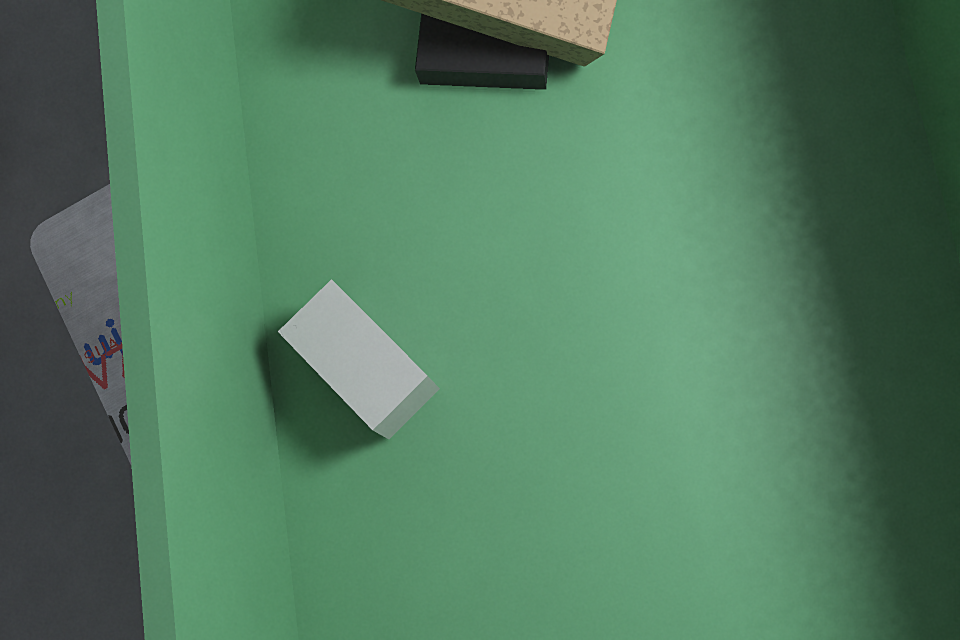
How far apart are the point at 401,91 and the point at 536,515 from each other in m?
0.254

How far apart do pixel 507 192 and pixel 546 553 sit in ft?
0.653

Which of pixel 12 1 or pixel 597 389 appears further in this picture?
pixel 12 1

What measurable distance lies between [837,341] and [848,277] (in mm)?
35

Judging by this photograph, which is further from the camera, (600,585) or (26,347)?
(26,347)

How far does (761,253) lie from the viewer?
591 mm

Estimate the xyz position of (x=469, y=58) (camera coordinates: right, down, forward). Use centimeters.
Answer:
(-0.6, -14.6, 61.2)

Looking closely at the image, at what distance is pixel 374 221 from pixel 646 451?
198 millimetres

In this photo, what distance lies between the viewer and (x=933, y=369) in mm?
568

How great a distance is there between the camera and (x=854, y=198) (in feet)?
1.942

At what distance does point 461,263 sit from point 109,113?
0.213 m

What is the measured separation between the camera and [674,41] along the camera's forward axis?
623mm

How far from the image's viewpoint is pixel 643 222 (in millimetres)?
602

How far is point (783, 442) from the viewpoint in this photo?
56.9cm

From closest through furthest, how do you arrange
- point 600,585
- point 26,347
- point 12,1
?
point 600,585, point 26,347, point 12,1

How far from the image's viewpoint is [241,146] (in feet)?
2.063

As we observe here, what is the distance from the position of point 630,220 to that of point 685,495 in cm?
15.2

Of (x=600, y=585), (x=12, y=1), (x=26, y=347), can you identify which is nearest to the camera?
(x=600, y=585)

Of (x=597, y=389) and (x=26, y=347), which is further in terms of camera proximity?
(x=26, y=347)

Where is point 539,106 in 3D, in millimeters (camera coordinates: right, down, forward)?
(34, -121, 623)

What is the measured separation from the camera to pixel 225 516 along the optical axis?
1.620ft

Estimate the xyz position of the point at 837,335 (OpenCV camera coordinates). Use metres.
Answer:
(0.188, 0.008, 0.577)

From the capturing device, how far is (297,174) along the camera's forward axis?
63.1 centimetres
